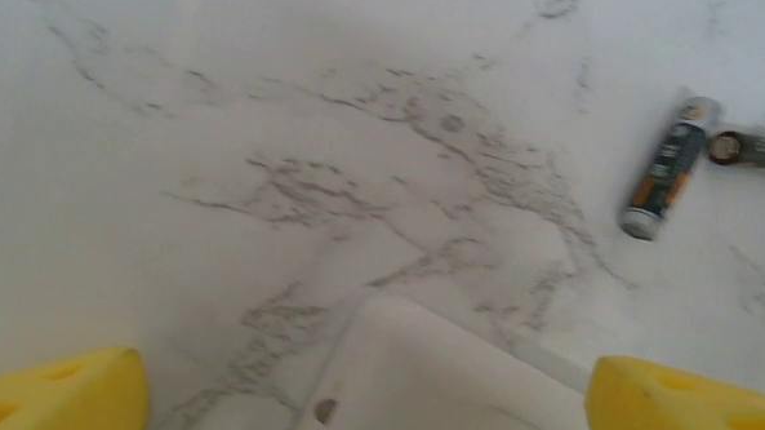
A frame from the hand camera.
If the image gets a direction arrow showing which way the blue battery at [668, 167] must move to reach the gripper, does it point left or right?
left
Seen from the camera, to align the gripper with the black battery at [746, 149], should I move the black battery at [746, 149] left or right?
left
